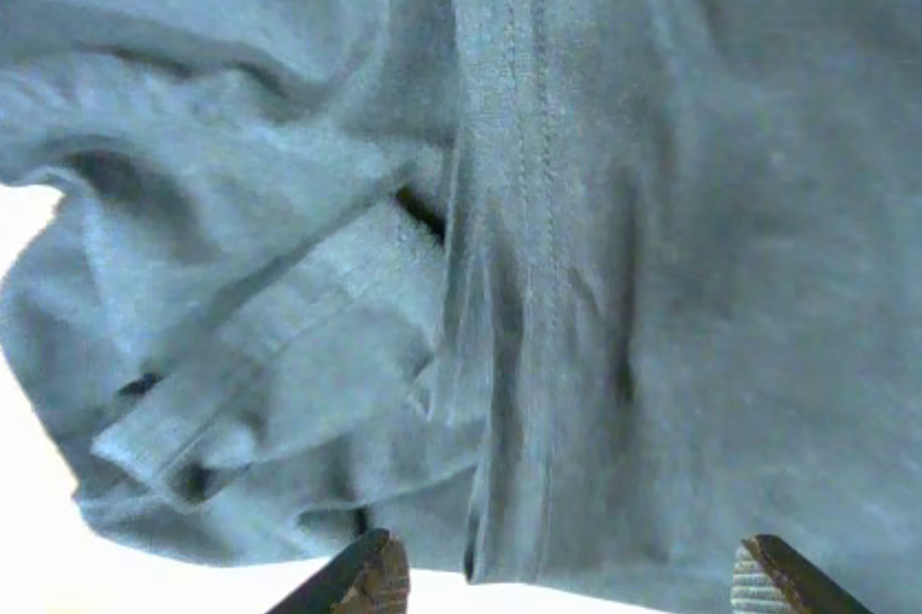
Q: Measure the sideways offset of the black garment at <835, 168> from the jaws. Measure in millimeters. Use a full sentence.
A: Lining my fingers up with the black garment at <835, 168> takes a sideways move of 65 mm right.
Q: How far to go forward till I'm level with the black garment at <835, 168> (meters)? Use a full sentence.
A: To be level with the black garment at <835, 168>, the gripper must still advance 0.102 m.
